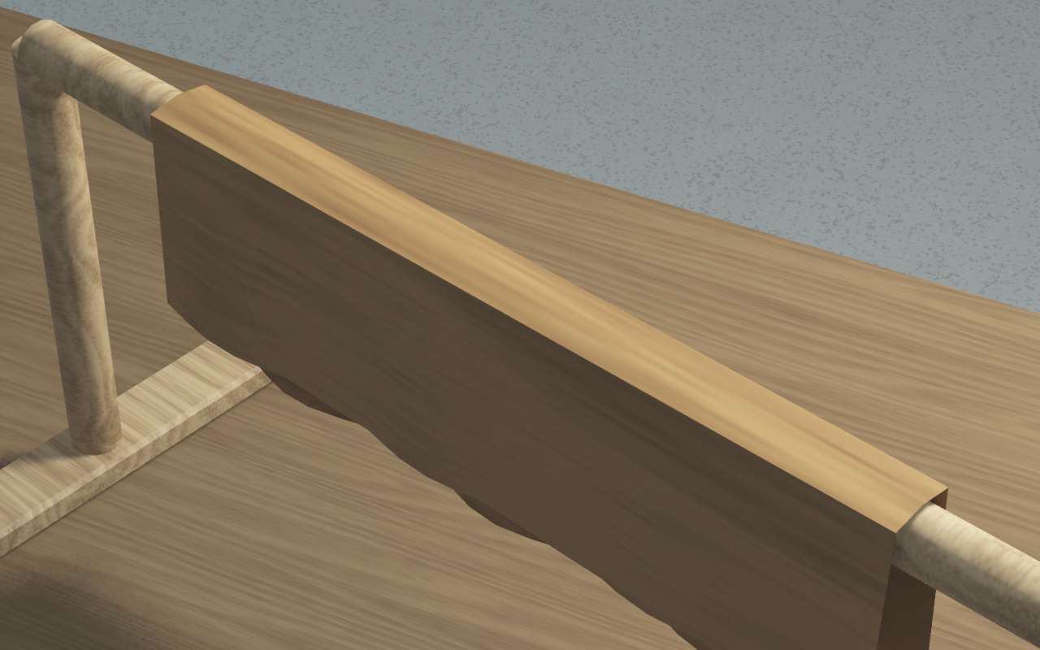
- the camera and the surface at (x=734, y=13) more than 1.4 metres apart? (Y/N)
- Y
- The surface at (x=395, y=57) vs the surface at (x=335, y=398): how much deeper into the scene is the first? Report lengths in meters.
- 1.88 metres
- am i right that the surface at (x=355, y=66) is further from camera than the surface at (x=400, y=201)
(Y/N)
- Y
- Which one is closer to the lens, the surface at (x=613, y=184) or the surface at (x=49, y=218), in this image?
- the surface at (x=49, y=218)
